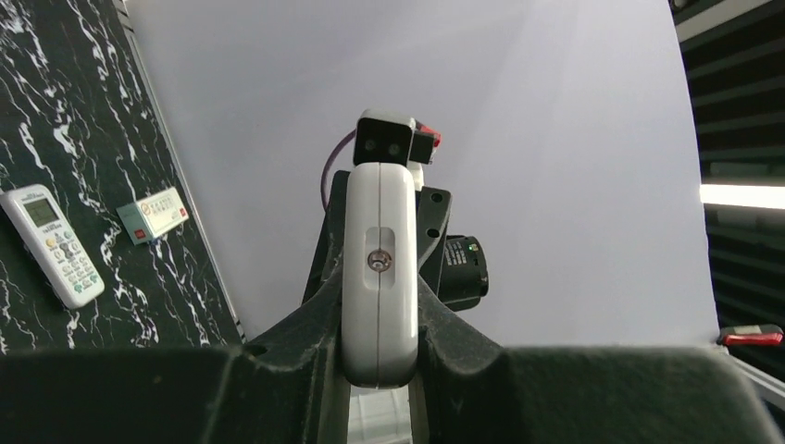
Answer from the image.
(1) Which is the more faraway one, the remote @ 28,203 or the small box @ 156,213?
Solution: The small box
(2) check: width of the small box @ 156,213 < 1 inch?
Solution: No
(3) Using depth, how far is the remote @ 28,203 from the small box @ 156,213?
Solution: ~7.3 inches
